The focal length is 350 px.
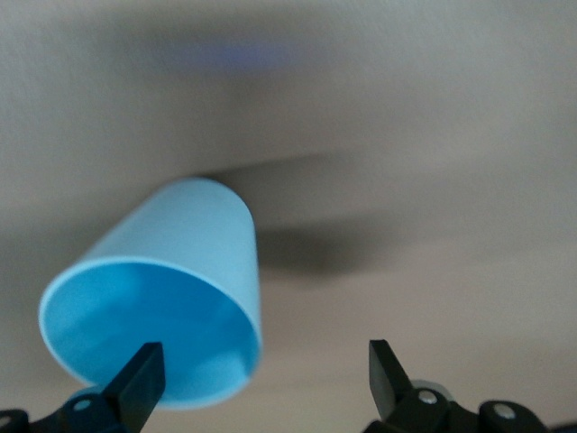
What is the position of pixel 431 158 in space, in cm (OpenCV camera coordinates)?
(7.1, -3.0, 17.5)

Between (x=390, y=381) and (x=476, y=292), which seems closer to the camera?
(x=390, y=381)

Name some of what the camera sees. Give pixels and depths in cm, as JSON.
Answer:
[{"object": "cup", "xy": [162, 307], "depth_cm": 17.3}]

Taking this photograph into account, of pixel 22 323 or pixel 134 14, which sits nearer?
pixel 134 14

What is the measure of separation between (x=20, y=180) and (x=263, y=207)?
129mm

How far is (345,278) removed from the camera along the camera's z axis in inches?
8.40

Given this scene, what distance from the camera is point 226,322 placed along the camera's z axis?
0.539ft

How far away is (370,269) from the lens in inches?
8.27

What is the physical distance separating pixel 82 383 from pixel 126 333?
0.16 m

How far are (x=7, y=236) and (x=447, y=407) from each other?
0.772ft

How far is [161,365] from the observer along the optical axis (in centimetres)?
14.7

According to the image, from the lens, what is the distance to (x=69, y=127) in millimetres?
168

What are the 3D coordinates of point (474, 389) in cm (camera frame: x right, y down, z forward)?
(14.3, 13.3, 26.9)

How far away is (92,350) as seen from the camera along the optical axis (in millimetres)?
141

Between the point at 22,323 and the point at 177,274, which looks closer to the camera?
the point at 177,274

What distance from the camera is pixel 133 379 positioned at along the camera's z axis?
0.395 feet

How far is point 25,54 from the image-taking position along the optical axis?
0.497ft

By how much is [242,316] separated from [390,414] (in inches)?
3.27
